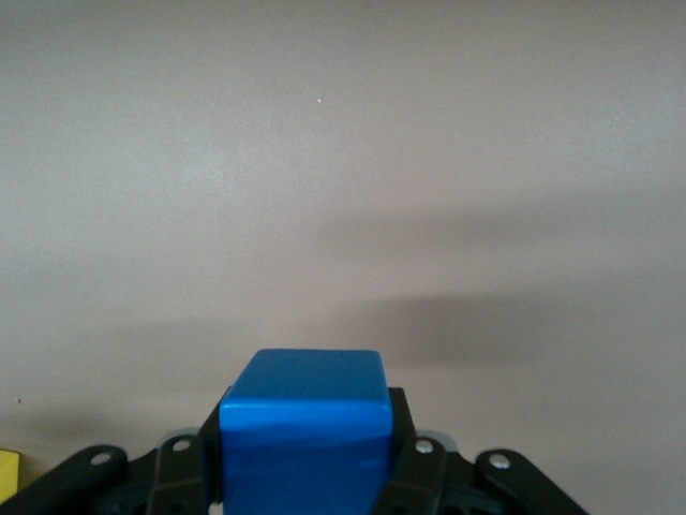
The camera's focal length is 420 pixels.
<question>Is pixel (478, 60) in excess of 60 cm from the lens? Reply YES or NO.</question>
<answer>NO</answer>
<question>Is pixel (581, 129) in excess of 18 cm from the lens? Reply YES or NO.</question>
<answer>YES</answer>
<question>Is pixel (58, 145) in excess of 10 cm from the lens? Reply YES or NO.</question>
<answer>YES</answer>
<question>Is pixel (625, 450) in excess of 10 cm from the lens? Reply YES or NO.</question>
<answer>YES</answer>
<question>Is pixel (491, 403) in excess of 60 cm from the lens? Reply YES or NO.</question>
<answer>NO</answer>
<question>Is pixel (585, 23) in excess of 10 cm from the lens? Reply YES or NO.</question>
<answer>YES</answer>
